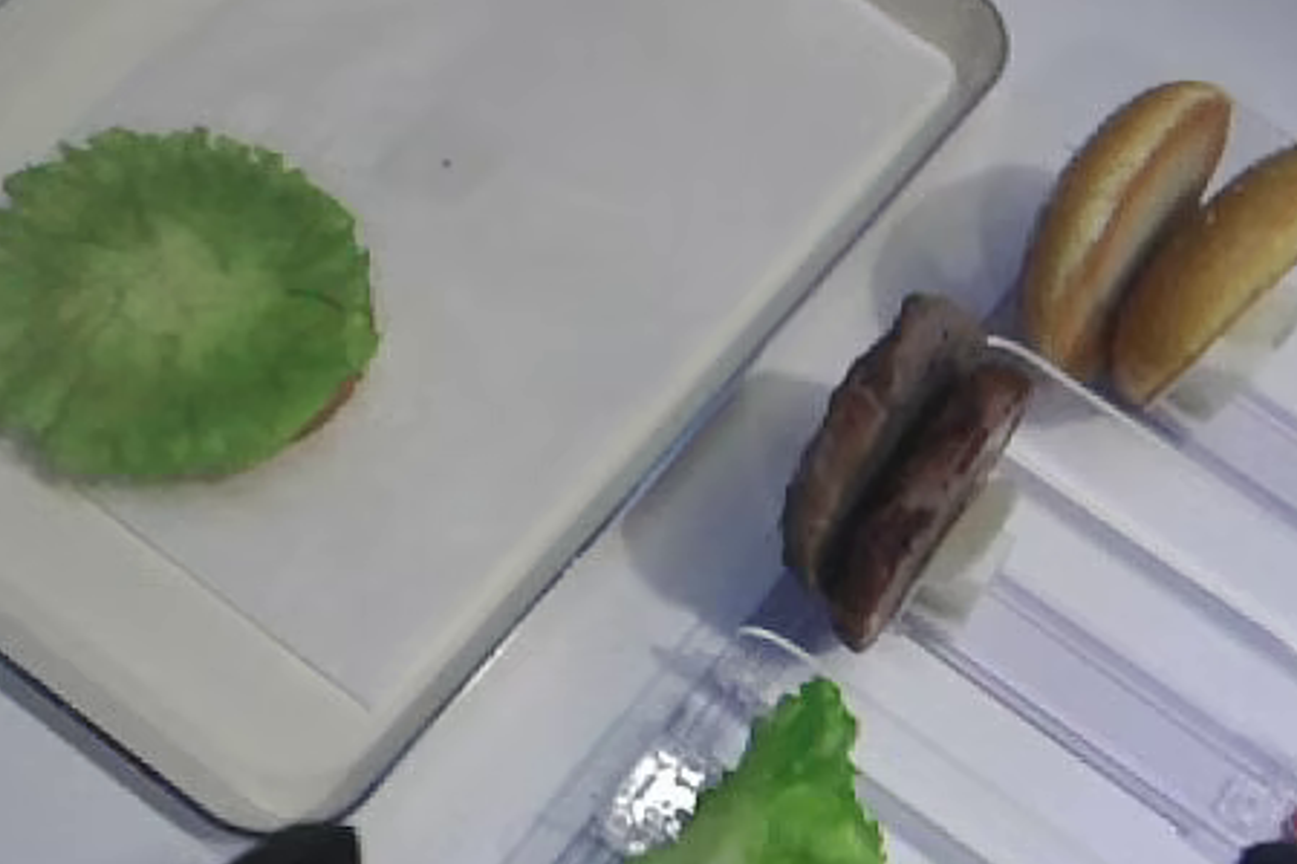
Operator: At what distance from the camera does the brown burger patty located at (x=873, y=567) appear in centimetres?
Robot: 35.6cm.
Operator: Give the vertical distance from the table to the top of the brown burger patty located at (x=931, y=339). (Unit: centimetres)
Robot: 10.3cm.
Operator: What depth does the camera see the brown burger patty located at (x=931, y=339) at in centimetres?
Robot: 35.4cm.
